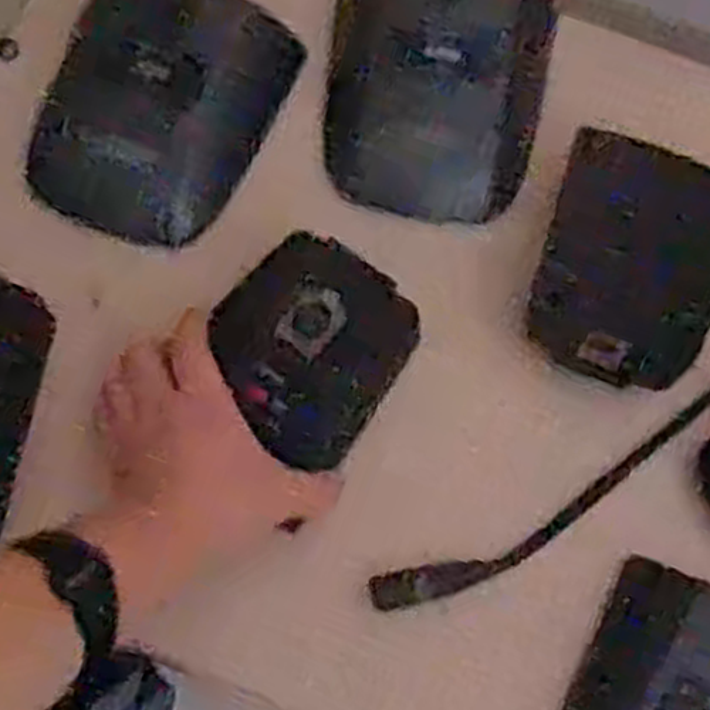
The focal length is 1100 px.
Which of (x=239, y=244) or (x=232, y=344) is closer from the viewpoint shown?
(x=232, y=344)

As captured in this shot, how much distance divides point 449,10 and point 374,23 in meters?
0.042

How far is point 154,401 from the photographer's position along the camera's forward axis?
0.542 meters

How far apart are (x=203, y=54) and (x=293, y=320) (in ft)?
0.517

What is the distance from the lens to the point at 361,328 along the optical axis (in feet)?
1.848

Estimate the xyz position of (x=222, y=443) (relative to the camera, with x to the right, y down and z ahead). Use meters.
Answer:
(-0.067, 0.045, 0.546)

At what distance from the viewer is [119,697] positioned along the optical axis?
45.1 cm

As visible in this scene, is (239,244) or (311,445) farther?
(239,244)

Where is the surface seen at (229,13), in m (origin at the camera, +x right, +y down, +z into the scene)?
(-0.067, -0.178, 0.600)

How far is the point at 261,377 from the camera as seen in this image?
21.77 inches

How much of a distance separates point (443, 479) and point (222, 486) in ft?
0.430

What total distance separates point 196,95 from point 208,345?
0.478ft

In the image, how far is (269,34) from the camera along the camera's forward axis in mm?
610

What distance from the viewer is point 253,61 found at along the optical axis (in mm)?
611

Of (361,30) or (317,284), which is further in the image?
(361,30)

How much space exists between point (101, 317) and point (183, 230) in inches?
2.61

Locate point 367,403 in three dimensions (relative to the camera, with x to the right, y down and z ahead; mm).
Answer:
(6, 26, 571)

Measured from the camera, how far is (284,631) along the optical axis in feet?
1.872

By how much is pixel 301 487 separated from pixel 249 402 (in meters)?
0.052

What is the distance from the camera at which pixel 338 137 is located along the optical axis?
63.0 cm

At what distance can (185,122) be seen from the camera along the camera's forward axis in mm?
608
